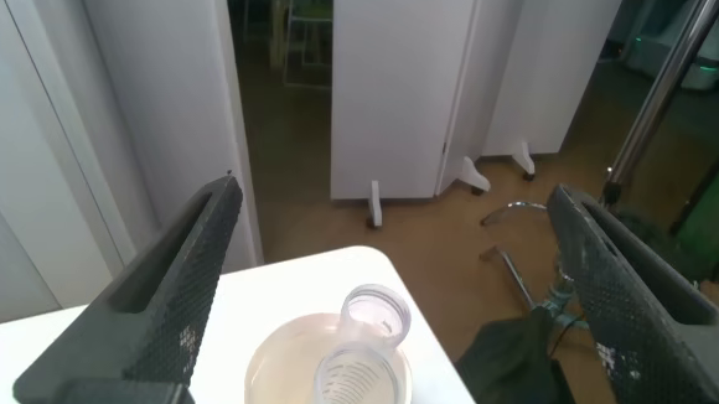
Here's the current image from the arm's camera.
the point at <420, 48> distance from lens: 4 ft.
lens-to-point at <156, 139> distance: 3 ft.
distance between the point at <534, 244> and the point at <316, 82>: 5 ft.
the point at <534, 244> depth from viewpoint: 5 ft.
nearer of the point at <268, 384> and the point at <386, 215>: The point at <268, 384>.
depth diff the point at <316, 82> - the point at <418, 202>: 3 ft.
